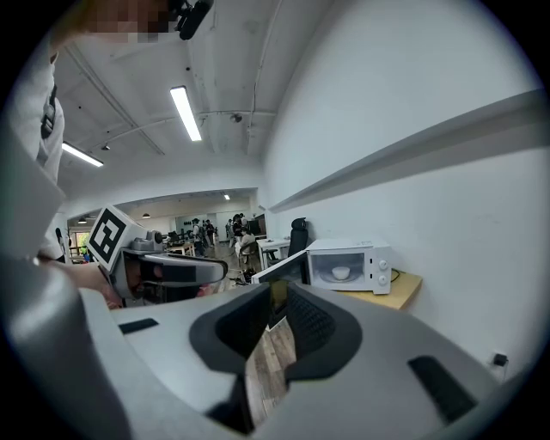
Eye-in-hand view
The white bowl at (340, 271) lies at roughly 0.67 m from the camera.
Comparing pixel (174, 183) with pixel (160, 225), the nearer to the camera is pixel (174, 183).
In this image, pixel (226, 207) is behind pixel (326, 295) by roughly 4.35 m.
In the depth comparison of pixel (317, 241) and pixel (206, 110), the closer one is pixel (317, 241).
